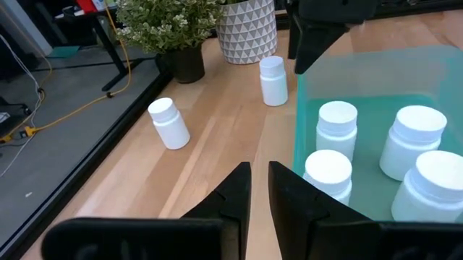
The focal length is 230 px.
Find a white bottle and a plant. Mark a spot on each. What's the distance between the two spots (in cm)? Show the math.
White bottle: pixel (164, 113), depth ~ 32.0 cm
Plant: pixel (168, 24), depth ~ 38.2 cm
Offset across the image ~ 15.1 cm
Depth offset = 38.2 - 32.0 = 6.2 cm
Distance = sqrt(offset across the image**2 + depth offset**2) = sqrt(15.1**2 + 6.2**2) = 16.3 cm
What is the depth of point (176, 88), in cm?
50.6
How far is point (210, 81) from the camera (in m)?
0.50
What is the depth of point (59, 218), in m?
0.30
